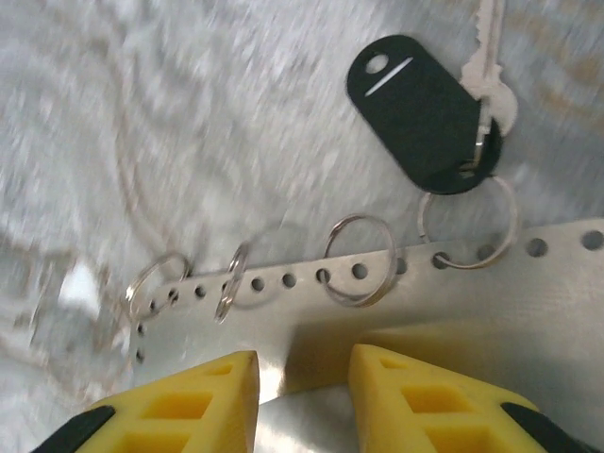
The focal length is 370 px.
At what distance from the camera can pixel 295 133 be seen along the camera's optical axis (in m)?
0.107

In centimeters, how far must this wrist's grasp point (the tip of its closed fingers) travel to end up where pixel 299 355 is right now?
0.8

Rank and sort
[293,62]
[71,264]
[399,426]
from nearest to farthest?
[399,426] → [293,62] → [71,264]

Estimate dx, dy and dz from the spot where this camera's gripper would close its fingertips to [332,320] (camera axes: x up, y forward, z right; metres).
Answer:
(0.010, 0.005, 0.007)

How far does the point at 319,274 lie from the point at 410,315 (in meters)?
0.026

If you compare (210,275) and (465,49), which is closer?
(465,49)

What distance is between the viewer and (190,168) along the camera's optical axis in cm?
12.0

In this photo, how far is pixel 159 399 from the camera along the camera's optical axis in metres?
0.069

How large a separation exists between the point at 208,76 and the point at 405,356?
0.102 meters

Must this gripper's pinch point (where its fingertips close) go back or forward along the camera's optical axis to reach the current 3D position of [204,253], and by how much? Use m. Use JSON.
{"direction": "forward", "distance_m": 0.023}

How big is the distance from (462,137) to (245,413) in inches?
3.13

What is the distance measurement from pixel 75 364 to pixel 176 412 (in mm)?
84

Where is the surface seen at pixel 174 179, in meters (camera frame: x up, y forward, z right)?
(0.016, 0.122, -0.043)

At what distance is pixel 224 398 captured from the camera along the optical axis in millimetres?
67

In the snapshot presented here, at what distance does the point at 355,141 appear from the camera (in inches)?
3.97

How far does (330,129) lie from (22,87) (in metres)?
0.139

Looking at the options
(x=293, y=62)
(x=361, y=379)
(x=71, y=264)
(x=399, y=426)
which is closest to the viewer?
(x=399, y=426)

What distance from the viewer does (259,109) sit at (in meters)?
0.112

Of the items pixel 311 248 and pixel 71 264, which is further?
pixel 71 264

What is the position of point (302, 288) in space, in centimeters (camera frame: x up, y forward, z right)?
(-1.7, 10.2, 0.0)

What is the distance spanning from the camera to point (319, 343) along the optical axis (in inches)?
3.91

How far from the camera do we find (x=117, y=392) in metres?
0.125

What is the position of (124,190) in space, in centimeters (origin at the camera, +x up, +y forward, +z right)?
(1.3, 13.0, -6.3)

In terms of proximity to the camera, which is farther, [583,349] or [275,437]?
[275,437]

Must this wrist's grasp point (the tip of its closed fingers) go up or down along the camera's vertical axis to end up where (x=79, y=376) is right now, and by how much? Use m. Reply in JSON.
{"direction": "down", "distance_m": 0.018}

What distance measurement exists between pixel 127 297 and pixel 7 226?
0.236ft

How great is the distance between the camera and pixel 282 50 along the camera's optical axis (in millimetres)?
111
